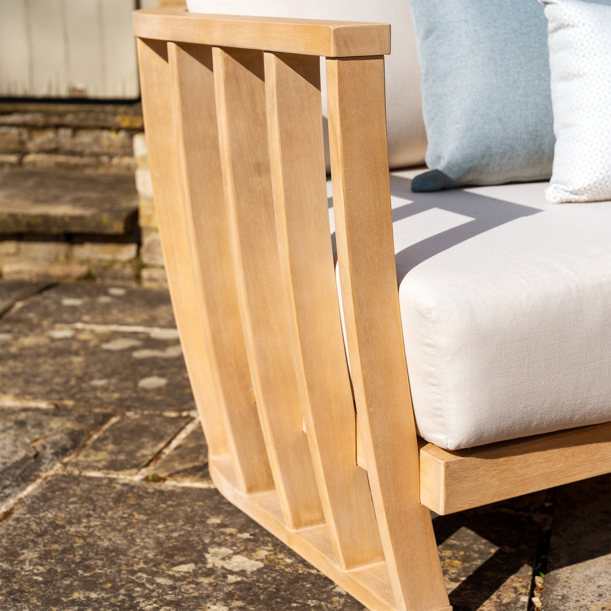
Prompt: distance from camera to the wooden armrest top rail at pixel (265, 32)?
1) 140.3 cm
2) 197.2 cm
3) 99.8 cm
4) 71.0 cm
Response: 1

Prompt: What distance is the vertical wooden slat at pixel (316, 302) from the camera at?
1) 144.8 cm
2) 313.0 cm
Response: 1

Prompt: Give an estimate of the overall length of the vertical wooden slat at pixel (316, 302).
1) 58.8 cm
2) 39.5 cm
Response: 1

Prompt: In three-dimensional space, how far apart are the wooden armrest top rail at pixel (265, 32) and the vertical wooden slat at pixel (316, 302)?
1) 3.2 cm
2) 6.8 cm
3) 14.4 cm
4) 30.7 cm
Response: 4

